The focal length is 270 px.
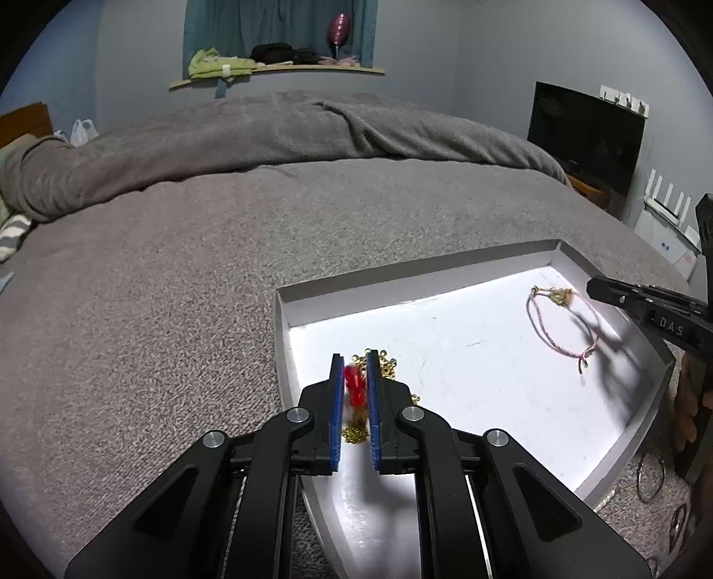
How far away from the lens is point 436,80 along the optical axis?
1.757 meters

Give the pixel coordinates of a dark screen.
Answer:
(584, 134)

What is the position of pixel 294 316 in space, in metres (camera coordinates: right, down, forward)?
(-0.041, 0.015, 0.181)

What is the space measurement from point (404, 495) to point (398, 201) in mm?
341

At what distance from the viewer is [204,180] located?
42.5 centimetres

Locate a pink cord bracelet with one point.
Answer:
(557, 343)

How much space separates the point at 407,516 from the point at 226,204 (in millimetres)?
400

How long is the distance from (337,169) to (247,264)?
303 mm

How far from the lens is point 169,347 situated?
0.165 m

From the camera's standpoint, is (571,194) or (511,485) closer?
(511,485)

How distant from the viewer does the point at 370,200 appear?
0.361m

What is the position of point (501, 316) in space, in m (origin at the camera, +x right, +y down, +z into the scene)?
(0.117, 0.017, 0.197)

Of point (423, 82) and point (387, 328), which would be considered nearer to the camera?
point (387, 328)

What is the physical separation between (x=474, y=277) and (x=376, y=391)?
0.545 feet

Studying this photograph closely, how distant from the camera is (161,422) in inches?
4.81

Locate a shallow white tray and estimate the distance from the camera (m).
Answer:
[401, 276], 0.195 m

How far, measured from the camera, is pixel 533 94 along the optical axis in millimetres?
1149

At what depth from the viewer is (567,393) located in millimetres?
142

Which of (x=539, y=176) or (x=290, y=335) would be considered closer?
(x=290, y=335)

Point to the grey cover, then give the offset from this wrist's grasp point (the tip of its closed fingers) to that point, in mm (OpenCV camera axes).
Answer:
(178, 290), offset (-159, -39, 80)

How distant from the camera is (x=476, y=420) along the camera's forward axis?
0.450ft
